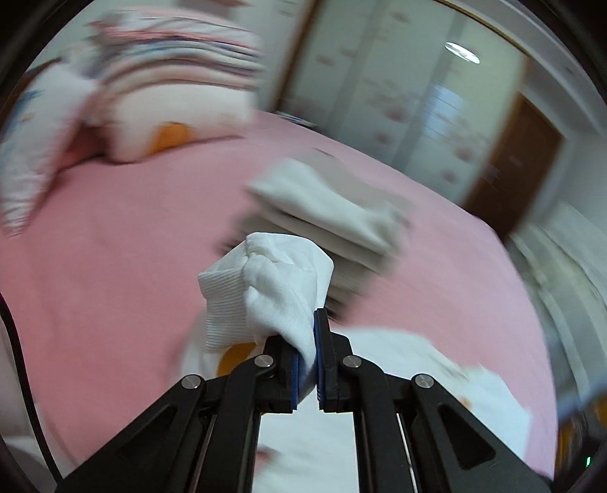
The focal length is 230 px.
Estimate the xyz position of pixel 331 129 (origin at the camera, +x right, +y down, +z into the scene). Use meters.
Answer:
(0.275, -1.239, 2.014)

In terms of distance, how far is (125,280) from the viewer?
24.6cm

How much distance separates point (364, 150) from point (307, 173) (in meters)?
1.976

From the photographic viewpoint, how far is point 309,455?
166 mm

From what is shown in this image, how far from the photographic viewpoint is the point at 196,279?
294 mm

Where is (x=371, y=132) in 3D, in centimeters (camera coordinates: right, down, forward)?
(63.5, -115.0, 186.6)

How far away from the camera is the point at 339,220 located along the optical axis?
290 mm

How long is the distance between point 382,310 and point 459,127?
2071mm

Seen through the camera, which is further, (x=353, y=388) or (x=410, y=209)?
(x=410, y=209)

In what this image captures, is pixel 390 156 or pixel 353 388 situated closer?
pixel 353 388

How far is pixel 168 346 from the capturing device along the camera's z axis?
212 millimetres

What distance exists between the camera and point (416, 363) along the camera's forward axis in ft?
0.952

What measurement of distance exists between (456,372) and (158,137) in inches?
34.96

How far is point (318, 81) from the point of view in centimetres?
179.5

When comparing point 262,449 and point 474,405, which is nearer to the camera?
point 262,449

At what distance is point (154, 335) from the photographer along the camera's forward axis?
21.4 centimetres

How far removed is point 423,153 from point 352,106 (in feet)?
2.566
